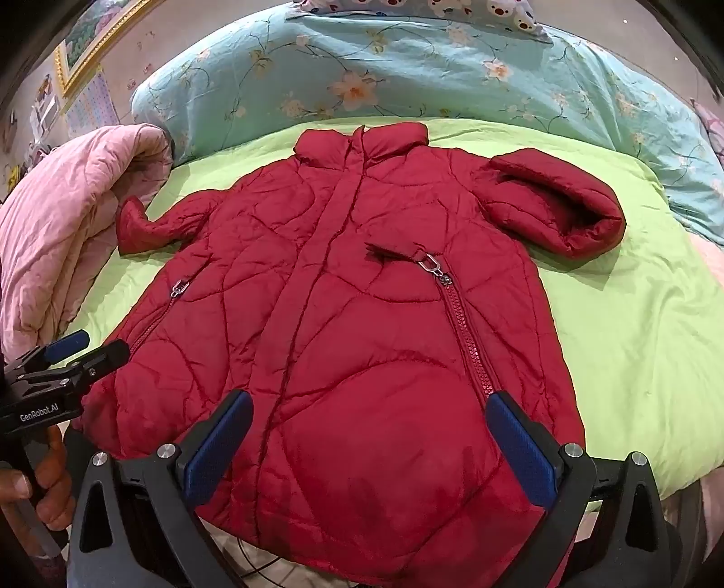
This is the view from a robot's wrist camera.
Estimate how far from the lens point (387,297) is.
About 23.4 centimeters
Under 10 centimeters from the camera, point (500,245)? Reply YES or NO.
NO
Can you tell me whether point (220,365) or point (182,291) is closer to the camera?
Point (220,365)
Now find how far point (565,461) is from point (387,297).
About 18.9 centimeters
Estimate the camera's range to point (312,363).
About 20.9 centimeters
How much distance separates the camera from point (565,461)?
About 5.8 centimeters
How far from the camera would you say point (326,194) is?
About 39.8 centimeters
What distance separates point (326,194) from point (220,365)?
About 29.2 centimeters
